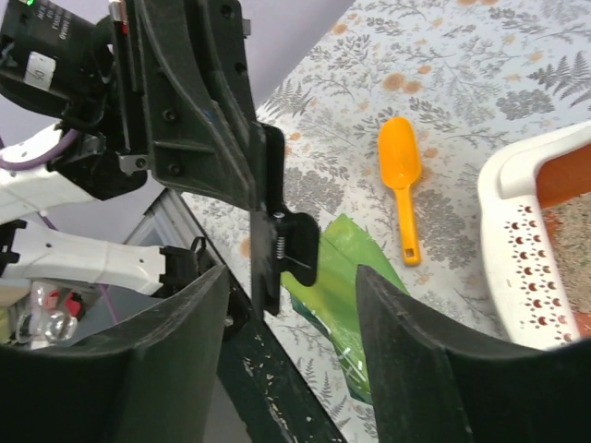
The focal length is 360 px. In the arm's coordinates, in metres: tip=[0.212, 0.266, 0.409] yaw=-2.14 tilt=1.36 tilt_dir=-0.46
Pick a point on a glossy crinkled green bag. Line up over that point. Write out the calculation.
Glossy crinkled green bag: pixel (327, 304)
Going straight down, the gripper lands at: (309, 282)
Gap right in the image ≈ -0.071 m, ignoring height (the point only appears right of the landing spot because of the viewpoint)
Gap up in the image ≈ 0.038 m, ignoring height (the point only appears below the landing spot because of the viewpoint)
Image right, in the arm's axes = (cos(yaw), sin(yaw)) = (cos(-2.14), sin(-2.14)) = (-0.539, -0.842)
Image up, in the arm's axes = (-sin(yaw), cos(yaw)) = (0.842, -0.539)
Move = gap right · image right + gap up · image up = -0.071 · (-0.539, -0.842) + 0.038 · (0.842, -0.539) = (0.070, 0.039) m
Target = tip + move = (0.212, 0.266) + (0.070, 0.039) = (0.282, 0.305) m
Length of the move = √(0.070² + 0.039²) = 0.080 m
Lined up before the move (within 0.02 m)? 0.080 ≥ 0.02, so no
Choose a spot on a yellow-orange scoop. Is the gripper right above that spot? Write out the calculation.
Yellow-orange scoop: pixel (397, 142)
Going straight down, the gripper lands at: (309, 282)
Gap right in the image ≈ -0.004 m
Gap up in the image ≈ 0.304 m
Image right, in the arm's axes = (cos(yaw), sin(yaw)) = (cos(-2.14), sin(-2.14)) = (-0.539, -0.842)
Image up, in the arm's axes = (-sin(yaw), cos(yaw)) = (0.842, -0.539)
Move = gap right · image right + gap up · image up = -0.004 · (-0.539, -0.842) + 0.304 · (0.842, -0.539) = (0.258, -0.160) m
Target = tip + move = (0.212, 0.266) + (0.258, -0.160) = (0.470, 0.106) m
Length of the move = √(0.258² + (-0.160)²) = 0.304 m
Lined up (within 0.02 m)? 0.304 ≥ 0.02, so no
